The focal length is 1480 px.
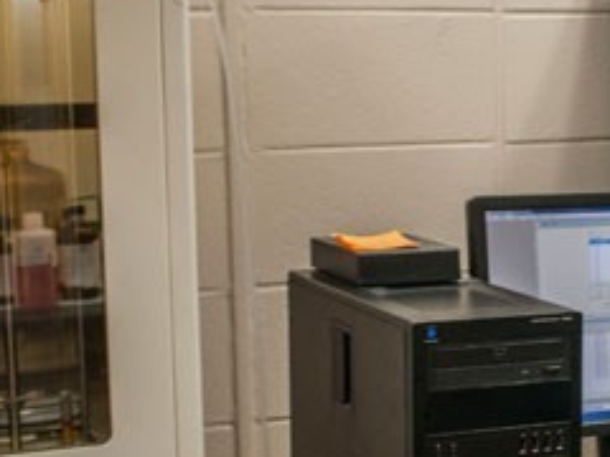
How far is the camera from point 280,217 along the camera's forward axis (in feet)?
7.57

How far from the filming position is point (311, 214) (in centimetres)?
233

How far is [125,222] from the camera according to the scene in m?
1.68

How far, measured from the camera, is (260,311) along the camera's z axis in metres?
2.30

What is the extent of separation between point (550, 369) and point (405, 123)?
0.78m

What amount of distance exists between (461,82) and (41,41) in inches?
34.1

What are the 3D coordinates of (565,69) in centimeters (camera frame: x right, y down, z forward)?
(43, -27, 247)

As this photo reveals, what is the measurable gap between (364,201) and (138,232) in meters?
0.73

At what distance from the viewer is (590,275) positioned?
82.1 inches

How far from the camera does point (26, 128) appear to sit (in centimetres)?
173

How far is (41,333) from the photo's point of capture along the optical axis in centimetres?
174

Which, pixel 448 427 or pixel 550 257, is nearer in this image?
pixel 448 427

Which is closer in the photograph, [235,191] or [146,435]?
[146,435]

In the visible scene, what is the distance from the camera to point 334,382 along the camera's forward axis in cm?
185

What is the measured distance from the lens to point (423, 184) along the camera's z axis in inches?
93.9

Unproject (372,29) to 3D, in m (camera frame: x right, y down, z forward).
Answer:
(0.11, -0.31, 2.34)

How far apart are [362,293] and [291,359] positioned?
0.26 metres

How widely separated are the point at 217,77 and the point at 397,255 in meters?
0.54

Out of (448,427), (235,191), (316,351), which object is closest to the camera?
(448,427)

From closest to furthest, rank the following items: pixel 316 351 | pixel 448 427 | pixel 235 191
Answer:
pixel 448 427 → pixel 316 351 → pixel 235 191

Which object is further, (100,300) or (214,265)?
(214,265)

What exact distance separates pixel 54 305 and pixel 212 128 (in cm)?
60

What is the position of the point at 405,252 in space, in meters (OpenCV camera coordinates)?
(0.13, 0.03, 1.86)
